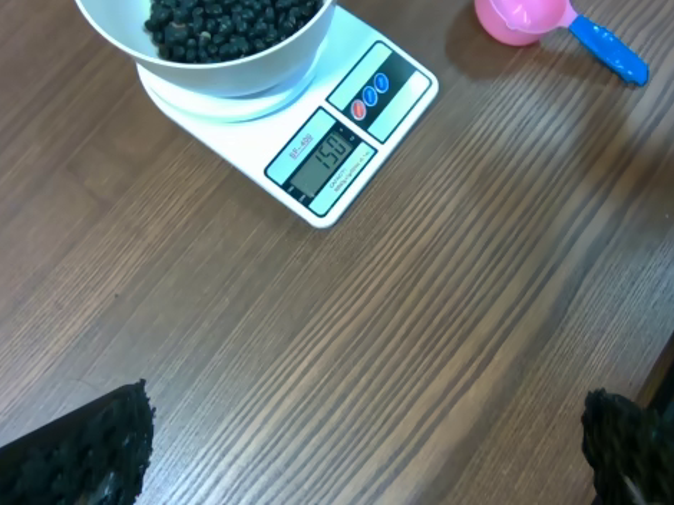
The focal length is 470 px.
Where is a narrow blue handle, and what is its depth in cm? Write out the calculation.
Pixel: (608, 48)
Edge pixels: (575, 19), (646, 81)
Apparent size = √((646 - 575)² + (81 - 19)²) = 94 px
Actual size ≈ 7.7 cm
Distance = focal length × actual size / apparent size = 470 × 7.7 / 94 = 38.5 cm
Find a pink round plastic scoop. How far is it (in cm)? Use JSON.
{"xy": [535, 10], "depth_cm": 34.9}
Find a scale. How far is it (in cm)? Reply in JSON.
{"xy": [309, 134], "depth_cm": 33.9}
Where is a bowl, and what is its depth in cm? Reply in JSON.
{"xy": [108, 15], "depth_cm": 28.8}
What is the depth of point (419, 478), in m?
0.31
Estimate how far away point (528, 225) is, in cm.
35.2
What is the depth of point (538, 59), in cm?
38.4
